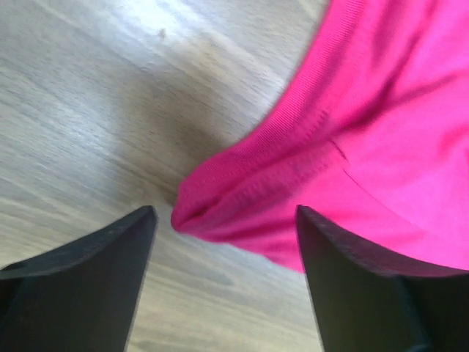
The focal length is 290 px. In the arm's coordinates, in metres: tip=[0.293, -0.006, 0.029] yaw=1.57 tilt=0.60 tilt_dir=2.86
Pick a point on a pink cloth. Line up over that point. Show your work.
Pink cloth: pixel (362, 143)
Going straight down, the gripper lands at: (222, 204)
Error right in the image ≈ 0.083 m
Error up in the image ≈ 0.029 m
Image right, in the arm's axes = (cos(yaw), sin(yaw)) = (cos(1.57), sin(1.57)) = (0.001, 1.000)
Image up, in the arm's axes = (-sin(yaw), cos(yaw)) = (-1.000, 0.001)
Move = error right × image right + error up × image up = 0.083 × (0.001, 1.000) + 0.029 × (-1.000, 0.001) = (-0.029, 0.083) m
New position = tip + move = (0.293, -0.006) + (-0.029, 0.083) = (0.264, 0.077) m
Distance to move = √((-0.029)² + 0.083²) = 0.088 m
Already lined up (within 0.02 m)? 0.088 ≥ 0.02, so no
